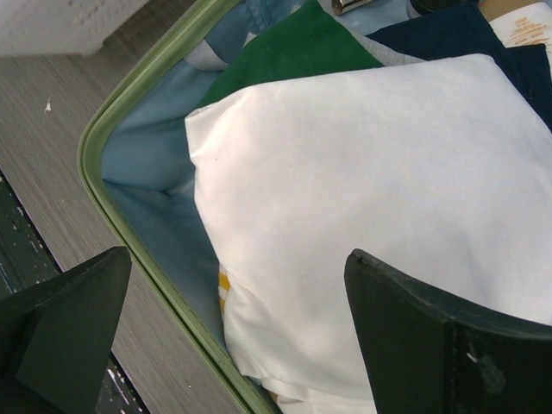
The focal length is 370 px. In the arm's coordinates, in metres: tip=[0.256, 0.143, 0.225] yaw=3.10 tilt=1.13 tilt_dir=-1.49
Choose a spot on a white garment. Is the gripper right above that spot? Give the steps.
White garment: pixel (398, 155)
Going straight down, the gripper lands at: (271, 273)
Offset right in the image ≈ 0.081 m
Offset up in the image ≈ 0.070 m
Image right, in the arm's axes = (cos(yaw), sin(yaw)) = (cos(3.10), sin(3.10)) = (-0.999, 0.042)
Image up, in the arm's axes = (-sin(yaw), cos(yaw)) = (-0.042, -0.999)
Move = offset right * image right + offset up * image up = 0.081 * (-0.999, 0.042) + 0.070 * (-0.042, -0.999) = (-0.084, -0.067) m
New position = tip + move = (0.256, 0.143) + (-0.084, -0.067) = (0.172, 0.076) m
Distance to move = sqrt((-0.084)^2 + (-0.067)^2) = 0.107 m
Lined up (within 0.02 m)? 0.107 >= 0.02, so no
